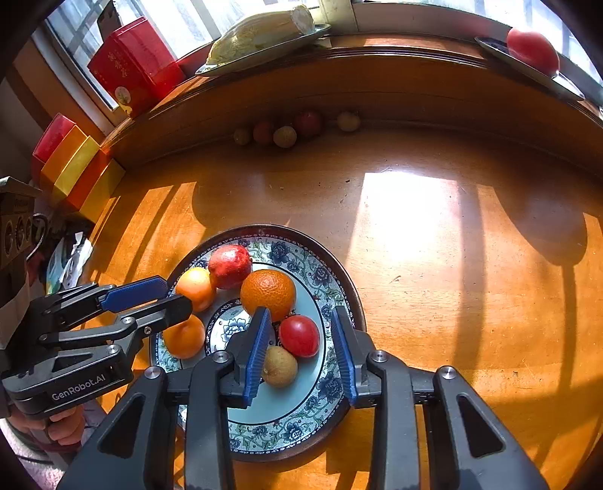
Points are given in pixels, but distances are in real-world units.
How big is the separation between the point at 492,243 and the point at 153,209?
39.9 cm

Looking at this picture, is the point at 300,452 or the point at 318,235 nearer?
the point at 300,452

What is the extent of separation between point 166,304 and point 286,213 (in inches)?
4.96

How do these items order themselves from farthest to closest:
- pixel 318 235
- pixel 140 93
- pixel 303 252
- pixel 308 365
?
1. pixel 140 93
2. pixel 318 235
3. pixel 303 252
4. pixel 308 365

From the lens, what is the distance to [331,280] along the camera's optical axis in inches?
5.91

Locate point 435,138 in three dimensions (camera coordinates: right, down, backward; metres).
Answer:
(0.145, -0.124, -0.198)

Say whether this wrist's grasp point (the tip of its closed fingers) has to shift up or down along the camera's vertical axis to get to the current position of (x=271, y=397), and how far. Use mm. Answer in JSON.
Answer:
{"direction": "down", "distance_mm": 59}

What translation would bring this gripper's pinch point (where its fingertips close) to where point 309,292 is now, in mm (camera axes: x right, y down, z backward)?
(4, -9, -29)

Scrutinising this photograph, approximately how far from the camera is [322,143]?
0.24m

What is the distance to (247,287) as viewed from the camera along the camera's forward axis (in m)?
0.14

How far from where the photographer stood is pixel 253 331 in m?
0.10

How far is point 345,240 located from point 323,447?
15.3 cm

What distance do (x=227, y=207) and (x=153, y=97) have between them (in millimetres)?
306

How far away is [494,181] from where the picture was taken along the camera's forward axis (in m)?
0.16

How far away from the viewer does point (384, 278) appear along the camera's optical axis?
154 millimetres

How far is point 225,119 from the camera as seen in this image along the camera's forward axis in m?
0.27

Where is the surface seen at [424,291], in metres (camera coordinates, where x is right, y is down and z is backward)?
(0.083, 0.026, -0.142)

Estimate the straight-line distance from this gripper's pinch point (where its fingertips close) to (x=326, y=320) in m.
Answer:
0.02

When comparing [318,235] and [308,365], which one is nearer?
[308,365]

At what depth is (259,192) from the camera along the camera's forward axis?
0.23 metres

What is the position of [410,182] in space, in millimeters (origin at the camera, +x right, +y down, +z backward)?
(96, -62, -183)

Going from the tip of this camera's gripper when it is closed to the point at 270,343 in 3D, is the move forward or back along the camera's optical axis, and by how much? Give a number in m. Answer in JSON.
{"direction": "forward", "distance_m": 0.022}

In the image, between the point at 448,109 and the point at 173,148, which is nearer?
the point at 448,109

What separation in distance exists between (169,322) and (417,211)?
0.653 ft

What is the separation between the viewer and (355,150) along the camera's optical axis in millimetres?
218

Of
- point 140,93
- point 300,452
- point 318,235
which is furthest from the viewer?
point 140,93

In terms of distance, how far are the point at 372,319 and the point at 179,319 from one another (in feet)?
0.42
